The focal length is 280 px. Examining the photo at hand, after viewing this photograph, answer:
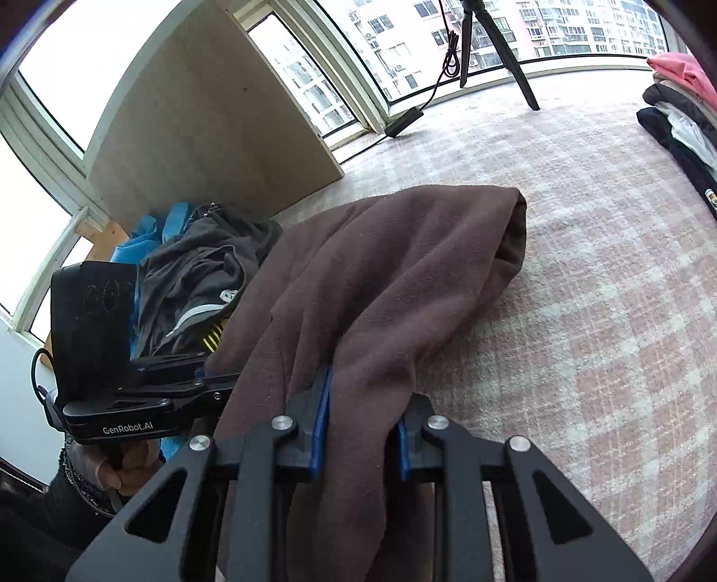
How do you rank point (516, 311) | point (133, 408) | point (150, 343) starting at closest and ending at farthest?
point (133, 408) < point (516, 311) < point (150, 343)

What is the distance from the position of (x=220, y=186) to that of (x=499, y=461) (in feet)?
1.734

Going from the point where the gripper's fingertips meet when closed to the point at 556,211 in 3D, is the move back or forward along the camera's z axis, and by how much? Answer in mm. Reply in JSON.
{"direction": "forward", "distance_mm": 34}

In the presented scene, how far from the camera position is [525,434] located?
0.112m

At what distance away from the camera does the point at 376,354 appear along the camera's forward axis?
0.102m

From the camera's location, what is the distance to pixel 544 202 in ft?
0.568

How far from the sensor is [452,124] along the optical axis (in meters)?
0.304

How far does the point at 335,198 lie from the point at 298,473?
13.24 inches

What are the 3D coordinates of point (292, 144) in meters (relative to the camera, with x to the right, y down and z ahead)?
(-0.101, -0.235, 0.364)

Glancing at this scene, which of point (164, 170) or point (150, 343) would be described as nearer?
point (150, 343)

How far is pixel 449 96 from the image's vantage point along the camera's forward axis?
347mm

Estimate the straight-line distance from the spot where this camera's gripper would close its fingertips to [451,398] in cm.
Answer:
6.0

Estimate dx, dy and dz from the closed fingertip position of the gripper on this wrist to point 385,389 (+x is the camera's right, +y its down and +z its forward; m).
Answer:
(0.008, -0.004, -0.035)

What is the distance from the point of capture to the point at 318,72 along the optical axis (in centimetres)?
36.9

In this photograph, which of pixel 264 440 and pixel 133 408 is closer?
pixel 264 440

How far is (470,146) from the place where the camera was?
25.8 centimetres

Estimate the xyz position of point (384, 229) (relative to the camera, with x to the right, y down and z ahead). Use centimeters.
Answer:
(1.3, -3.5, 13.6)

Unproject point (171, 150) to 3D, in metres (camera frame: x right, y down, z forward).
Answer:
(-0.351, -0.278, 0.371)

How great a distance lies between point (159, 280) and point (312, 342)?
0.839 ft

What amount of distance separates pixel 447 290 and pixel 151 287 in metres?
0.317

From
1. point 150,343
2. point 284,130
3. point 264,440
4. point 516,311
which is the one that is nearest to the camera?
point 264,440

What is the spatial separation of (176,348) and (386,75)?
53.8cm

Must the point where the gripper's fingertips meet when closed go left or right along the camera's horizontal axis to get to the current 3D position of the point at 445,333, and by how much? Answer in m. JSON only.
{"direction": "right", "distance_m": 0.032}

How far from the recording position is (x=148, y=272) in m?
0.269

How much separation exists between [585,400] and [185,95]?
1.968 ft

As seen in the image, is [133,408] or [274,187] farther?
[274,187]

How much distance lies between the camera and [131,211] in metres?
0.468
